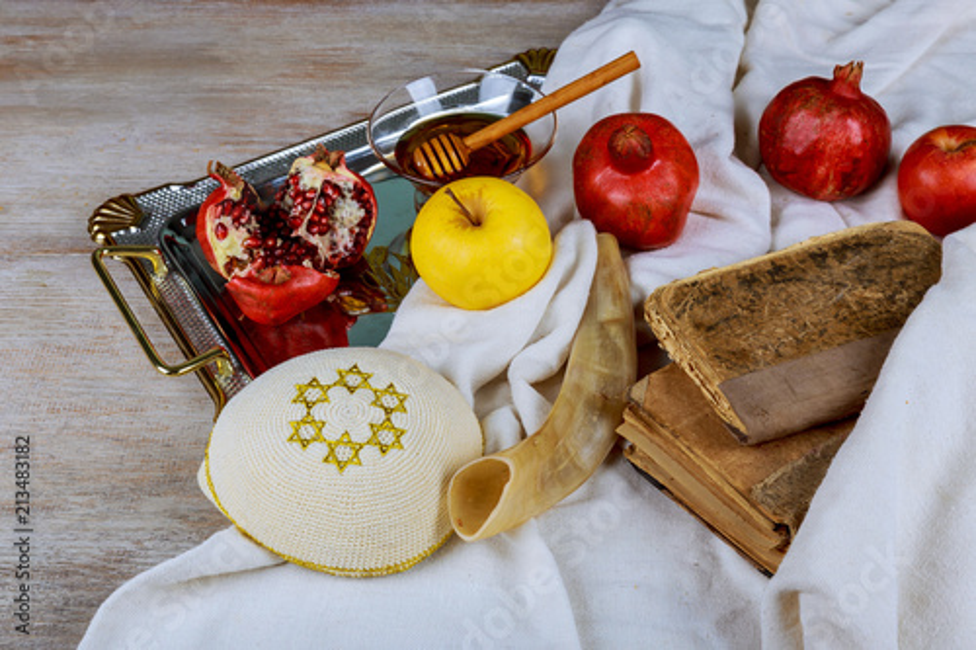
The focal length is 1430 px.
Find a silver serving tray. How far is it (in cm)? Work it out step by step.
Position in the image: (202, 291)
Endpoints: (127, 319), (553, 53)
Span in pixels = √((553 - 127)² + (319 - 53)²) = 502 px
Actual span ≈ 32.4 cm
Depth = focal length × actual span / span in pixels = 1430 × 32.4 / 502 = 92.3 cm
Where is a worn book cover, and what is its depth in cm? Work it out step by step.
Position in the image: (797, 326)
Endpoints: (688, 373), (937, 260)
Span in pixels = √((937 - 688)² + (373 - 260)²) = 273 px
Actual span ≈ 14.5 cm
Depth = focal length × actual span / span in pixels = 1430 × 14.5 / 273 = 76.0 cm
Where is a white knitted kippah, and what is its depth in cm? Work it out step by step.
Position in the image: (342, 459)
Endpoints: (202, 475), (481, 444)
Span in pixels = √((481 - 202)² + (475 - 444)²) = 281 px
Actual span ≈ 14.6 cm
Depth = focal length × actual span / span in pixels = 1430 × 14.6 / 281 = 74.3 cm
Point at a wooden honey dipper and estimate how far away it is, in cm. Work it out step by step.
Position in the image: (461, 149)
Endpoints: (416, 168), (637, 59)
Span in pixels = √((637 - 416)² + (168 - 59)²) = 246 px
Actual span ≈ 15.8 cm
Depth = focal length × actual span / span in pixels = 1430 × 15.8 / 246 = 91.8 cm
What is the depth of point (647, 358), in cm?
84.2
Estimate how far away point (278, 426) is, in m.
0.744
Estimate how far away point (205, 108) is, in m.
1.099
